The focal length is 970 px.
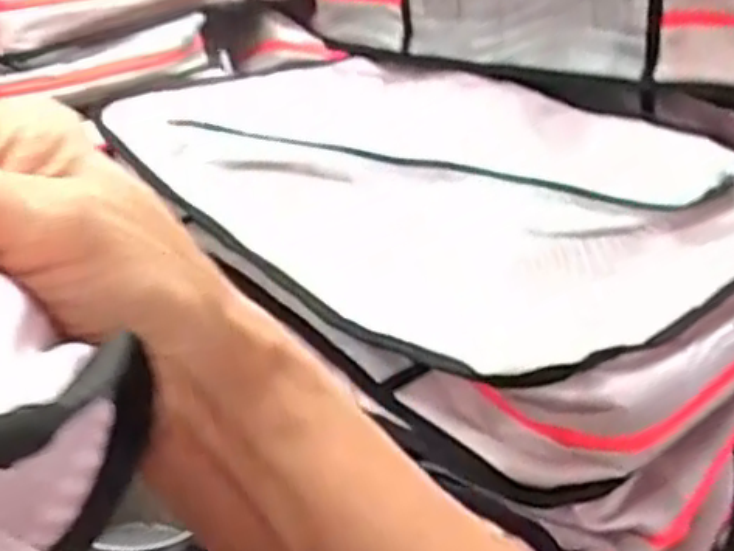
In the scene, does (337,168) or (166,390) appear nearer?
(166,390)

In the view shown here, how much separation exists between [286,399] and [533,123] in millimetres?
618

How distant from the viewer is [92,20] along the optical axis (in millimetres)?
1097

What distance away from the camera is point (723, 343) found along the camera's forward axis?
0.584 metres

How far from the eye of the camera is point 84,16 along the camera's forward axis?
3.581 ft

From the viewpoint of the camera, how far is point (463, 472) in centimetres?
55.6

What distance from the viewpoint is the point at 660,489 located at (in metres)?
0.565

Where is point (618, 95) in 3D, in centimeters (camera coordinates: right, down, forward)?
(21.9, -15.7, 84.3)

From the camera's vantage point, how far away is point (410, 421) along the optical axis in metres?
0.587

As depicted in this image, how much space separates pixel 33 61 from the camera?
41.86 inches

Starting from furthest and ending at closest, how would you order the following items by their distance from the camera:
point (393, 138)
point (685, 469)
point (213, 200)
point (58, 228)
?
point (393, 138)
point (213, 200)
point (685, 469)
point (58, 228)

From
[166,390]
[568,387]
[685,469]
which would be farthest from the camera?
[685,469]

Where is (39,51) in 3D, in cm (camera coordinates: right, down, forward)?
(-36.1, -24.6, 106.6)

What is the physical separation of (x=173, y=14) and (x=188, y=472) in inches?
38.38

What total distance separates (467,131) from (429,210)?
11.0cm

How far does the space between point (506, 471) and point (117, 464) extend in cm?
32.4

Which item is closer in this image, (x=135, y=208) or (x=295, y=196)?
(x=135, y=208)

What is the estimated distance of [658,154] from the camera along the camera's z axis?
76.9 cm

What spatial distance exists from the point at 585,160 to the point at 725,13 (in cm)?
15.9

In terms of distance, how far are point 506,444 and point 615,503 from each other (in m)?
0.069

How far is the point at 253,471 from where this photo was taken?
26.8 cm

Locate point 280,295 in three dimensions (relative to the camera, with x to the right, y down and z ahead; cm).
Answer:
(-5.9, 1.4, 66.0)
